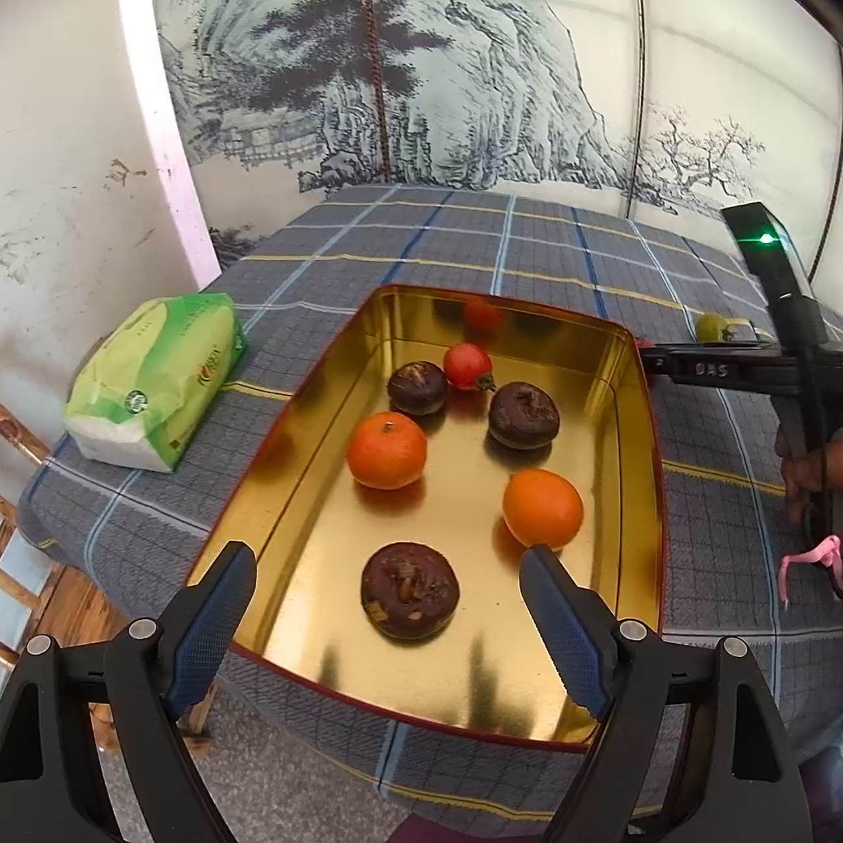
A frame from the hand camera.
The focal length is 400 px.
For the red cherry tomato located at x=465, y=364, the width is 30 mm.
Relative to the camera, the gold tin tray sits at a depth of 147 mm.
